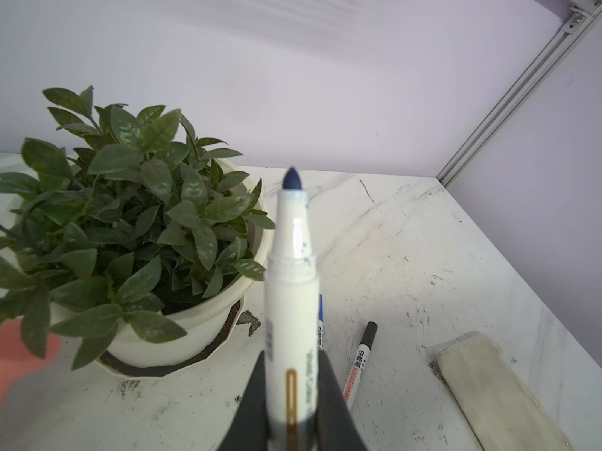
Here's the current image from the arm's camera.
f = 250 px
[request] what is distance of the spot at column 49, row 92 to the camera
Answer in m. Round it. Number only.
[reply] 0.13
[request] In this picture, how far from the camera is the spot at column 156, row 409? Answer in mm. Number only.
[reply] 225
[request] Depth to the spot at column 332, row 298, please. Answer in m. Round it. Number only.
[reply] 0.36
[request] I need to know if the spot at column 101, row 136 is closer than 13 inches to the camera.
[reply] Yes
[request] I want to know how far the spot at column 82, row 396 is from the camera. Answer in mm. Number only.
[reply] 214
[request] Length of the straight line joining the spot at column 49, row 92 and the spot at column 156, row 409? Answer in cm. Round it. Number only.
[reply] 24
